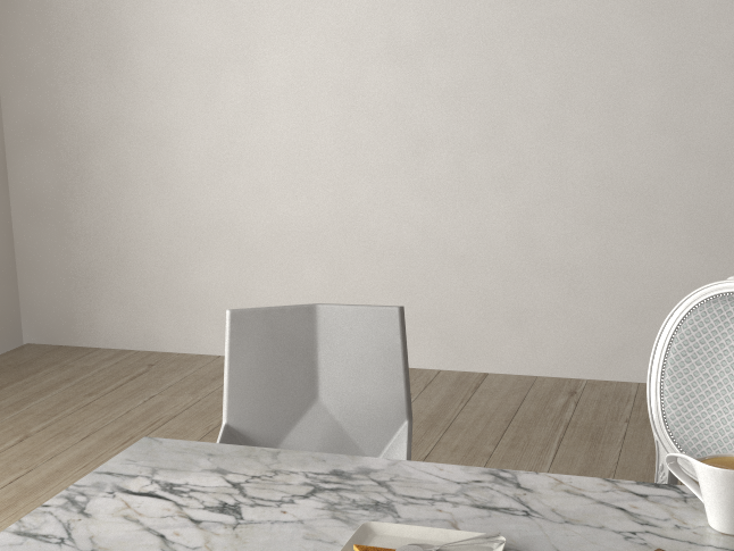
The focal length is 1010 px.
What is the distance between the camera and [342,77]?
393 centimetres

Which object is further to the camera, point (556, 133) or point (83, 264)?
point (83, 264)

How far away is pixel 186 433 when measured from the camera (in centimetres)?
350

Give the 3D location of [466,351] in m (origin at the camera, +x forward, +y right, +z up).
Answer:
(4.00, 0.39, -0.30)

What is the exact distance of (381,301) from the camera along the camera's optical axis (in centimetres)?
408

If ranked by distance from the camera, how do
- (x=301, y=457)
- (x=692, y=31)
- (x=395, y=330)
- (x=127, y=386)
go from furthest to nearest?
(x=127, y=386) > (x=692, y=31) > (x=395, y=330) > (x=301, y=457)

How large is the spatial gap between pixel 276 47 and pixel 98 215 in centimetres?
112

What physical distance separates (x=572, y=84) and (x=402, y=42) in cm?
67

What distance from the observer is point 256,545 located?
56.2 inches

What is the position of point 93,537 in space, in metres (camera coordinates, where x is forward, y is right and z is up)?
(1.48, -0.38, -0.37)

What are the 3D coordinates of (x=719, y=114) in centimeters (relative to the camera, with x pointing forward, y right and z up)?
(347, 125, 57)

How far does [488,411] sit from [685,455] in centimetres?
216

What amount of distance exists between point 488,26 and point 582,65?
0.38 m

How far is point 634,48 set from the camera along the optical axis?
3526 millimetres

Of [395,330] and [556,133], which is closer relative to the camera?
[395,330]

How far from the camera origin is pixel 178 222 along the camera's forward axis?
4.31 metres

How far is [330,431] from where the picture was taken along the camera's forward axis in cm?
211

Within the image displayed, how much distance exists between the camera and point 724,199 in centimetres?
353

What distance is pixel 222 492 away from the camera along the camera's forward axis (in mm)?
1606

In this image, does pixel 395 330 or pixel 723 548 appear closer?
pixel 723 548

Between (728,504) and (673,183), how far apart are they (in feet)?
7.87

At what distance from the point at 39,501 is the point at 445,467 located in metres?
1.77

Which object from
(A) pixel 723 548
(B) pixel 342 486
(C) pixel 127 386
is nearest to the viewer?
(A) pixel 723 548
